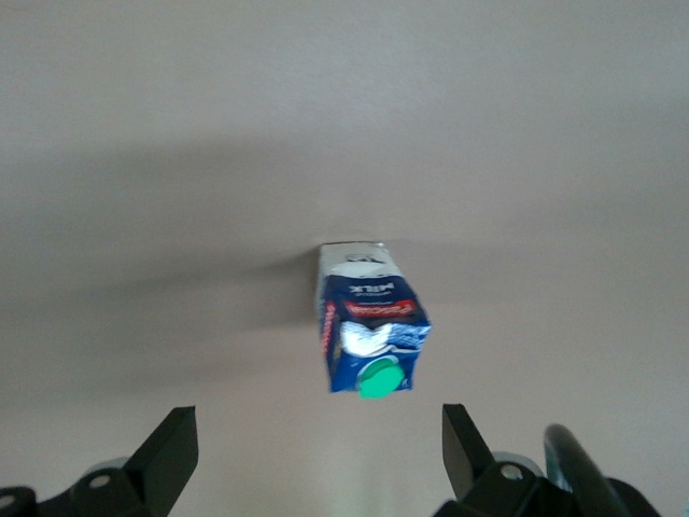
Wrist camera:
Let me check the distance from the milk at <371, 329> to pixel <280, 480>. Reply in plain English.
Roughly 404 mm.
What is the true 3D distance from pixel <455, 43> to pixel <135, 67>? Reply in plain English.
roughly 313 mm
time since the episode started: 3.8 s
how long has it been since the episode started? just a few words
3.8 seconds so far
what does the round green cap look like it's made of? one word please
plastic
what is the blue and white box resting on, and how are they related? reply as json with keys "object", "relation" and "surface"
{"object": "blue and white box", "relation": "on", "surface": "plain pale surface"}
Could you estimate how far pixel <635, 432> is from the camera? Reply in plain English.
It's roughly 648 mm from the lens.
Compute the depth of the milk at <371, 329> in camera coordinates. Reply in plain English.
Close to 287 mm.
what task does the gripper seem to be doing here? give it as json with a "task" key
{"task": "reaching toward the small carton, probably to pick it up"}
